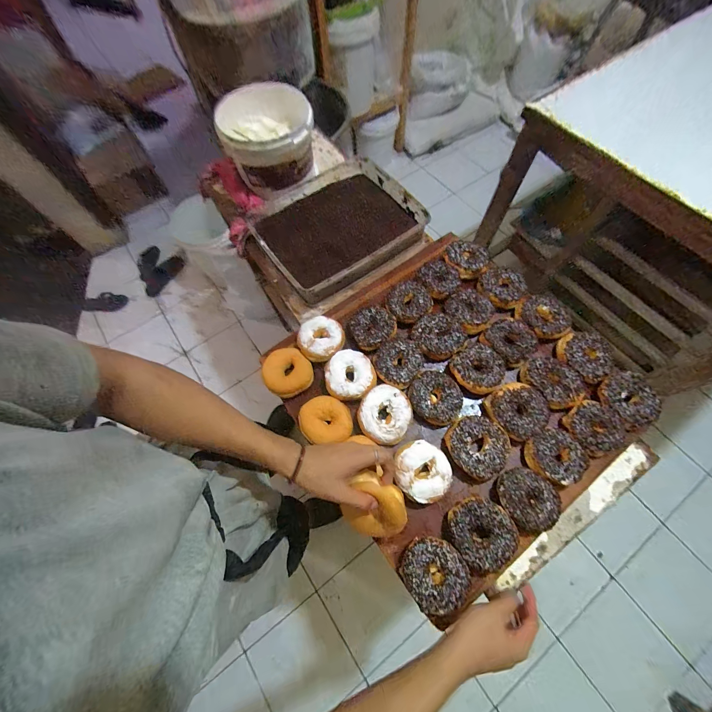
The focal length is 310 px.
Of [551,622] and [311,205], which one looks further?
[551,622]

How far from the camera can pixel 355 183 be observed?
81.4 cm

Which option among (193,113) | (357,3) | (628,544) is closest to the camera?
(628,544)

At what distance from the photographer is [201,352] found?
1665 millimetres

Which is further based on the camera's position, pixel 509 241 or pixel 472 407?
pixel 509 241

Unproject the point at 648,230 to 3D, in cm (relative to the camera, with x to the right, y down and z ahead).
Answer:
(107.3, -46.0, 114.3)

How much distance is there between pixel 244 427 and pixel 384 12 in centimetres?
228.3

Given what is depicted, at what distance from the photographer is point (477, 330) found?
25.44 inches

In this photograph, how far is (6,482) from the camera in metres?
0.181

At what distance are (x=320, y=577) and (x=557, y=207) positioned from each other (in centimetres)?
177.1

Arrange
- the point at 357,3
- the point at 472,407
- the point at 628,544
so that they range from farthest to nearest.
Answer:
the point at 357,3 > the point at 628,544 > the point at 472,407

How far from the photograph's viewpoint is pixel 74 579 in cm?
18.4

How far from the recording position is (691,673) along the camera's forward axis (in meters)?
1.079

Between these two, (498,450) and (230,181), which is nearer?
(498,450)

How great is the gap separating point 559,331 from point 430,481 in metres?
0.409

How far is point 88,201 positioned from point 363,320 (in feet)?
7.569

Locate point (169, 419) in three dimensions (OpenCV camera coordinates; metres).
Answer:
(-0.220, 0.075, 0.367)

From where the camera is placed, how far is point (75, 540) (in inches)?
7.64

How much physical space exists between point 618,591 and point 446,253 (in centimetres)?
148.3

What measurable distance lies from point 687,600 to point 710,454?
61.6cm

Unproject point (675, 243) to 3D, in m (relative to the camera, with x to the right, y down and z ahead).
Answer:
(1.124, -0.396, 1.098)

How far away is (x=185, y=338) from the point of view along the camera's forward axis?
1687 millimetres

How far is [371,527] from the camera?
449mm
